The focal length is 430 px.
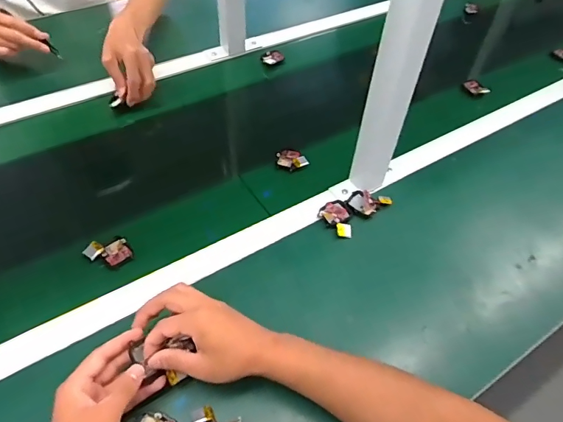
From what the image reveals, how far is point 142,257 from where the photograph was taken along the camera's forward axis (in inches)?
23.00

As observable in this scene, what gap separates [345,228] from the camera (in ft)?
1.951

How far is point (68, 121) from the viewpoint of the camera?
2.643 feet

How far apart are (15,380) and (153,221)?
24.6 cm

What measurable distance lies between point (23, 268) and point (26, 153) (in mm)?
279

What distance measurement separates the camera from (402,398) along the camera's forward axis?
1.341ft

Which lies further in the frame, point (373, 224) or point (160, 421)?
point (373, 224)

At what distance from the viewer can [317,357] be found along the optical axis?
43.0cm

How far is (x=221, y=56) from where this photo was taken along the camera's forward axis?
86.0 cm

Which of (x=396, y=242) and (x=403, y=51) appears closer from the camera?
(x=403, y=51)

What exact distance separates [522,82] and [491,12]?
1.460ft

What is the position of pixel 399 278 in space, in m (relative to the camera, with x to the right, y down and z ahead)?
(0.155, 0.088, 0.554)

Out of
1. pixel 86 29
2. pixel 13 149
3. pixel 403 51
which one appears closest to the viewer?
pixel 403 51

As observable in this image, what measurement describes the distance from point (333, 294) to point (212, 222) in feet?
0.685

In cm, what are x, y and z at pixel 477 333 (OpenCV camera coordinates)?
(25.0, 15.7, 53.7)

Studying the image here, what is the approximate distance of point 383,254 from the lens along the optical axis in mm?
576

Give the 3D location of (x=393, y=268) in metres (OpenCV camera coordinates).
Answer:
(0.149, 0.076, 0.563)

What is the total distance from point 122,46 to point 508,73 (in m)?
0.842

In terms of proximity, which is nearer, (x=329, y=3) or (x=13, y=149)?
(x=13, y=149)

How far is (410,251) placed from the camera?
1.906 ft

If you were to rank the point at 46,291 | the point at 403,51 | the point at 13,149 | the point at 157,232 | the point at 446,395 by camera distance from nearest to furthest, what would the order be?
the point at 446,395
the point at 403,51
the point at 46,291
the point at 157,232
the point at 13,149

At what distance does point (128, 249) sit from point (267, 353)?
0.259 metres

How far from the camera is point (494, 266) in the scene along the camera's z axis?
1.882 ft
